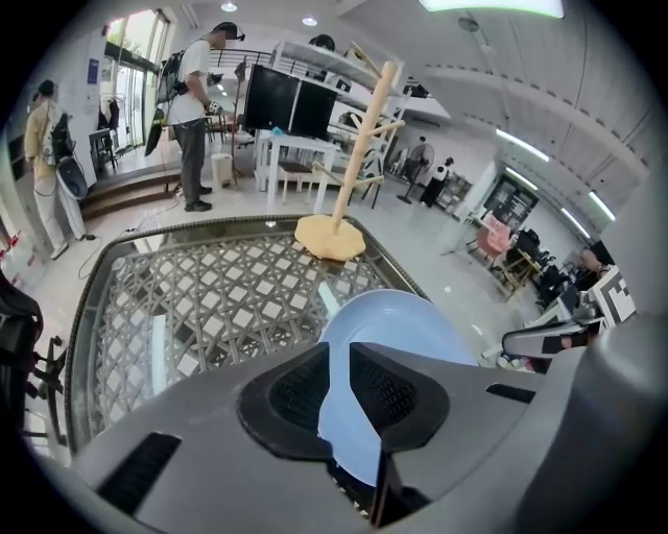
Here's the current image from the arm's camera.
Say which is nearer to the lens: point x=464, y=227 or point x=461, y=237.
=> point x=461, y=237
How far are the blue plate near x=397, y=324 and point x=385, y=252 from each other, in centimetres?
=> 18.7 centimeters
Can you tell how far the blue plate near x=397, y=324 is from the camera, in centimetres?
=> 22.7 centimeters
Is it point x=221, y=246 or point x=335, y=192 that's farther from the camera?
=> point x=335, y=192
